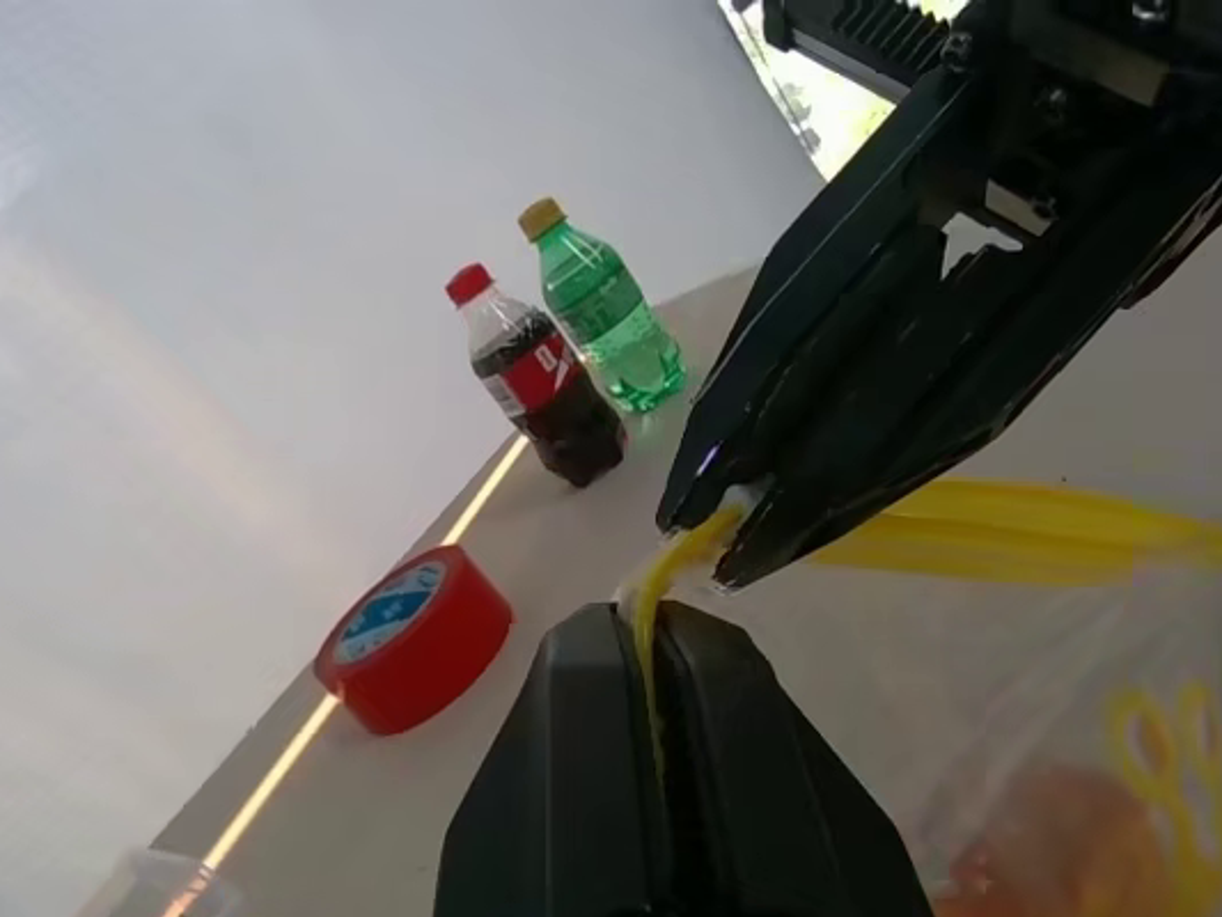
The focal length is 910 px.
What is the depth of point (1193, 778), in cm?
20.2
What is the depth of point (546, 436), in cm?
63.2
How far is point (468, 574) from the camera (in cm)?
54.6
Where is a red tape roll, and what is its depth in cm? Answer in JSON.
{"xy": [432, 624], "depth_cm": 51.8}
